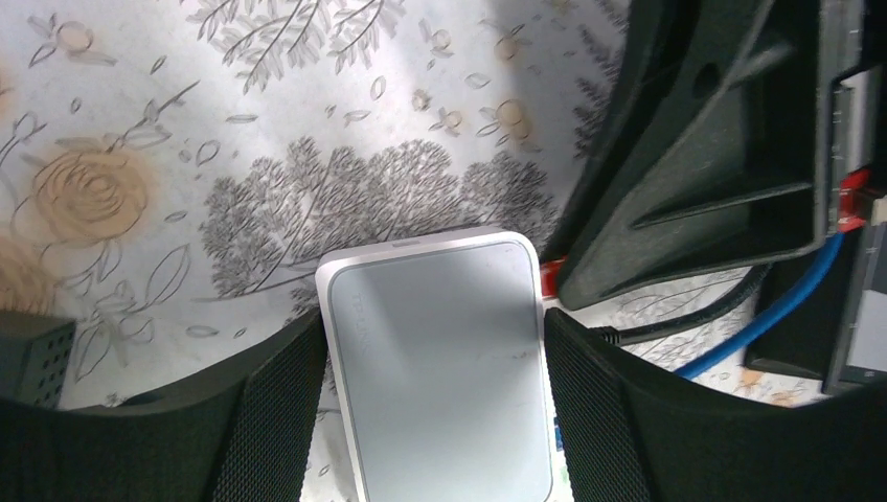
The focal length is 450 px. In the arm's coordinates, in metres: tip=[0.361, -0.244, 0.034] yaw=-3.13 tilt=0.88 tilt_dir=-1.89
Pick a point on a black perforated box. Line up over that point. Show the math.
Black perforated box: pixel (35, 335)
Spot straight below the gripper: (439, 312)
Offset right in the picture ≈ -0.105 m
Offset up in the picture ≈ 0.002 m
Picture right, in the arm's axes = (cos(yaw), sin(yaw)) = (cos(-3.13), sin(-3.13)) = (-1.000, -0.012)
Picture up, in the arm's axes = (-sin(yaw), cos(yaw)) = (0.012, -1.000)
Move = offset right * picture right + offset up * picture up = -0.105 * (-1.000, -0.012) + 0.002 * (0.012, -1.000) = (0.105, -0.001) m
Goal = tip + move = (0.361, -0.244) + (0.105, -0.001) = (0.466, -0.245) m
Distance to move = sqrt(0.105^2 + (-0.001)^2) = 0.105 m
Lined up already (within 0.02 m)? 0.105 >= 0.02, so no
